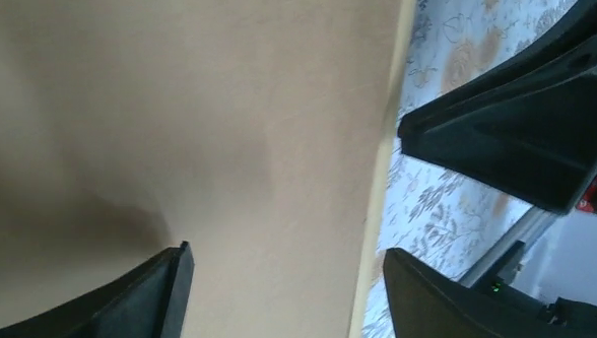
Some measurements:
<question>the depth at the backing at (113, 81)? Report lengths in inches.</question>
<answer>About 4.9 inches</answer>
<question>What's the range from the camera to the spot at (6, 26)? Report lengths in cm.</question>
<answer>About 10.4 centimetres</answer>
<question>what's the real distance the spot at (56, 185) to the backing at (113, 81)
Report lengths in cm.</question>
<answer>About 3.4 centimetres</answer>
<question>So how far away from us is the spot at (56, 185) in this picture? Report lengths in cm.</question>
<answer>About 12.2 centimetres</answer>
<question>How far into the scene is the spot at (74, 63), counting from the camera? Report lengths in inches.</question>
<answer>About 4.6 inches</answer>
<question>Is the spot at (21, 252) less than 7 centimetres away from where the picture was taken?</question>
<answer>No</answer>
